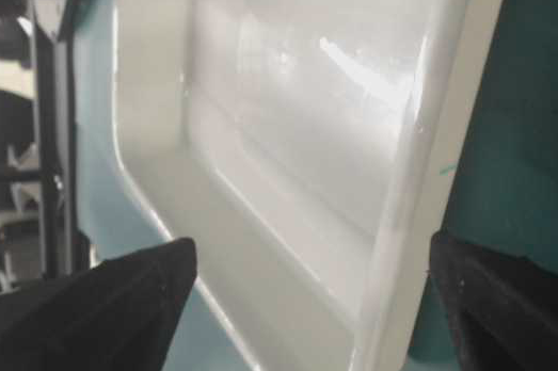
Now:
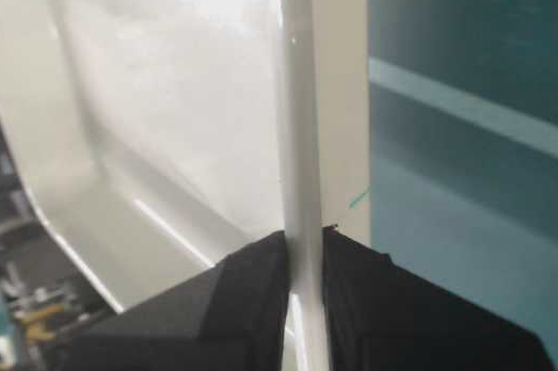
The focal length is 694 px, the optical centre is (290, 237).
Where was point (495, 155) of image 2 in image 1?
hidden
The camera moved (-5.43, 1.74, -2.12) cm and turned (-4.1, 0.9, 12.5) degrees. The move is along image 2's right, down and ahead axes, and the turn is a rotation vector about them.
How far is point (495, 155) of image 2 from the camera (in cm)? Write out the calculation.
In image 1: hidden, so can't triangulate
Estimated depth ≈ 28.9 cm
